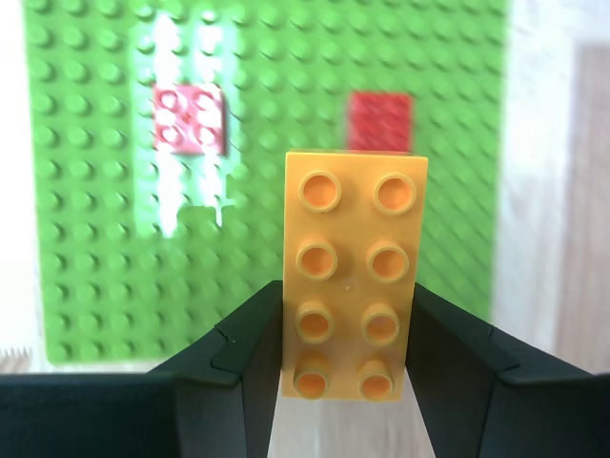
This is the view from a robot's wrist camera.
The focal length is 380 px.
est. distance the surface at (111,335) to the brick at (352,272) - 17cm
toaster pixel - not in view
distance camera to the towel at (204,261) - not in this picture
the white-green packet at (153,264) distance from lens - white-green packet not found
the surface at (556,246) z-depth - 24cm
